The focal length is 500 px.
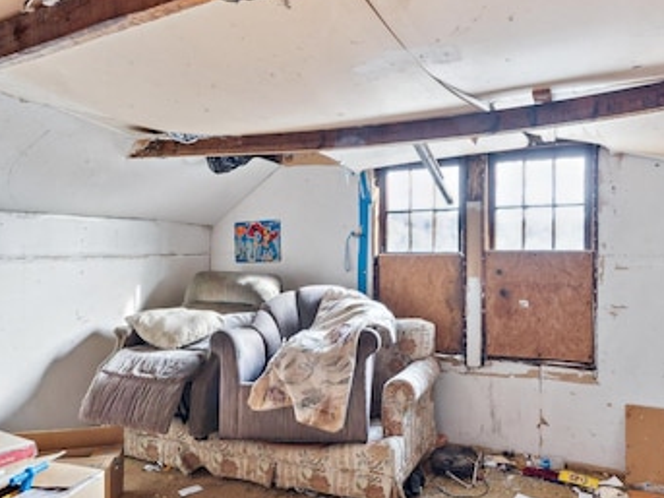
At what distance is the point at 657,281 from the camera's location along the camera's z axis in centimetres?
279

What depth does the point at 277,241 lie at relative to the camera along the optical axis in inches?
160

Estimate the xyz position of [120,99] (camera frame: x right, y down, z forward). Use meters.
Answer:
(-0.83, -0.59, 2.09)

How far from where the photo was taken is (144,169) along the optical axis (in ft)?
10.9

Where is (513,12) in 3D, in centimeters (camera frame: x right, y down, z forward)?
(45, -58, 123)

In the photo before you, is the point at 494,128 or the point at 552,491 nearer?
the point at 494,128

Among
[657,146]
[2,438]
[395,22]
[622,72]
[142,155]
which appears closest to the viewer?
[395,22]

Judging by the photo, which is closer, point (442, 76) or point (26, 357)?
point (442, 76)

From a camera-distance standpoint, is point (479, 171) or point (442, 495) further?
point (479, 171)

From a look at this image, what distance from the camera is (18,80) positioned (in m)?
1.95

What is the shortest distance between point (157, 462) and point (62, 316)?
112cm

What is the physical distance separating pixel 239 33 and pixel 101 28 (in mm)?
353

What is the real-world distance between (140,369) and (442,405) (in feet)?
6.33

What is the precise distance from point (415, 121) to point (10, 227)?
96.4 inches

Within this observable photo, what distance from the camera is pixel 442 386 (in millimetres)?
3352

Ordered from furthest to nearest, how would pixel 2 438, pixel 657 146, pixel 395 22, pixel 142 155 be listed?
1. pixel 142 155
2. pixel 657 146
3. pixel 2 438
4. pixel 395 22

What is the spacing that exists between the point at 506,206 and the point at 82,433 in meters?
2.87

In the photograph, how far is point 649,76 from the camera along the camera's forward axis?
1611 mm

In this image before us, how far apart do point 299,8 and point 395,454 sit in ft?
6.85

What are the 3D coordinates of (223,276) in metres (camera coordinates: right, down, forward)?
(-0.81, 0.21, 3.90)

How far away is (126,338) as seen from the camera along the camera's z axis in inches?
134

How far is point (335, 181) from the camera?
150 inches

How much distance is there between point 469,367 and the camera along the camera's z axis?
10.7ft
